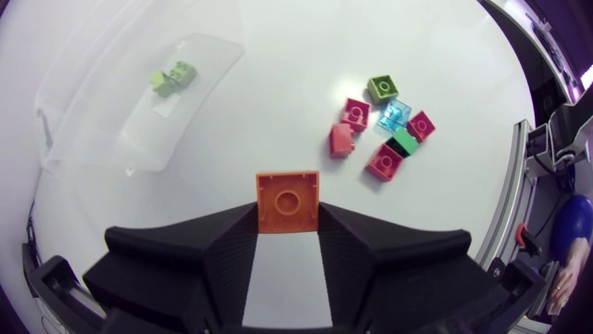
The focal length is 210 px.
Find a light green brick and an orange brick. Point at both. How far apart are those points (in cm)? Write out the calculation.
Light green brick: pixel (175, 75), depth ≈ 23.0 cm
Orange brick: pixel (288, 201), depth ≈ 10.3 cm
Difference in the image plane ≈ 19.0 cm
Depth difference = 23.0 - 10.3 = 12.7 cm
Distance = √(difference in the image plane² + depth difference²) = √(19.0² + 12.7²) = 22.9 cm
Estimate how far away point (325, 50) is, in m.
0.284
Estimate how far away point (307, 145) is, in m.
0.249
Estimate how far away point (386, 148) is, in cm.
22.0
